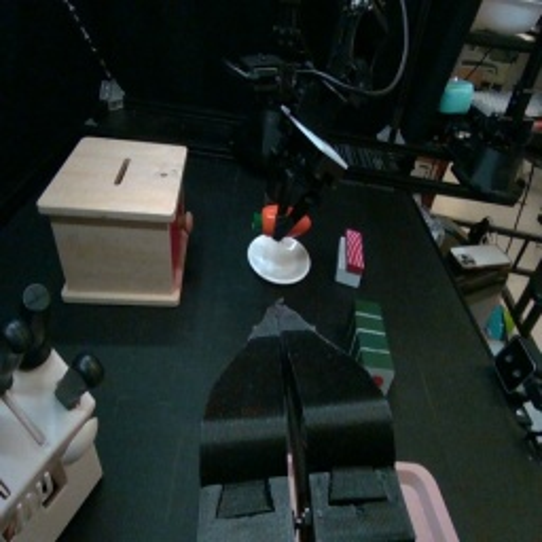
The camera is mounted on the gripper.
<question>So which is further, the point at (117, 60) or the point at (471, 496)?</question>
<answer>the point at (117, 60)</answer>
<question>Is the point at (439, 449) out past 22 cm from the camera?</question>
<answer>yes</answer>
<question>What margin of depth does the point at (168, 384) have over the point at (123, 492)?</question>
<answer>8.2 cm</answer>
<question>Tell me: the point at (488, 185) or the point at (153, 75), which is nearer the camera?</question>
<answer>the point at (488, 185)</answer>
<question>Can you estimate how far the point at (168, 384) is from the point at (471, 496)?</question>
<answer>36.8 cm</answer>
